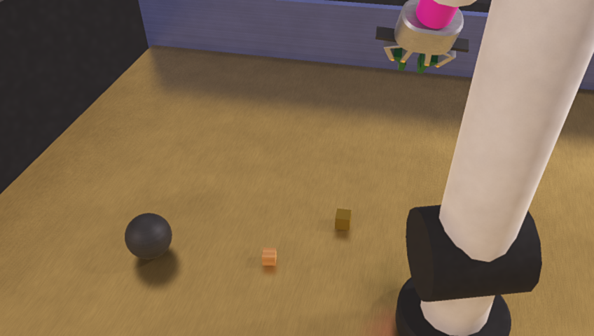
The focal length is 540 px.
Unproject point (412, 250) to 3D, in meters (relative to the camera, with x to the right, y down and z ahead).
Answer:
(0.134, 0.096, 0.629)

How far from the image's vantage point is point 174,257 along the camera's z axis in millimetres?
799

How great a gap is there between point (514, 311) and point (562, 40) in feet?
1.456

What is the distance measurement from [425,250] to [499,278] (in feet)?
0.261

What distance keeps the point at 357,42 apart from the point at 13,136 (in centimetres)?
156.8

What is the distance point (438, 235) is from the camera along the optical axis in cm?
55.9

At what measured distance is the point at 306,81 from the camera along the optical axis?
1.180m

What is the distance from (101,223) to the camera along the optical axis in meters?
0.857

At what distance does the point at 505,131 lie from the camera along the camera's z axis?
0.441 metres

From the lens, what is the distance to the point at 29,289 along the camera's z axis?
76.0 centimetres

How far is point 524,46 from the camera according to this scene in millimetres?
389

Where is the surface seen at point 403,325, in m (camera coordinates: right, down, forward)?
(0.129, 0.192, 0.662)

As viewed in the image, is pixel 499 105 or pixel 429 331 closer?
pixel 499 105

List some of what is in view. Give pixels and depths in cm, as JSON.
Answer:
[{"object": "ball", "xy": [148, 236], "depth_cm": 75.5}, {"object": "cube", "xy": [342, 219], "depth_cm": 81.8}, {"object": "block", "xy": [269, 256], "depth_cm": 77.0}]

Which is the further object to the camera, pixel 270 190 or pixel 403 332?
pixel 270 190

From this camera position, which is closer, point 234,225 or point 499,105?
point 499,105

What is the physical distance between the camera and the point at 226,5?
121.9 cm

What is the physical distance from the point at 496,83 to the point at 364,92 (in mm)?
724
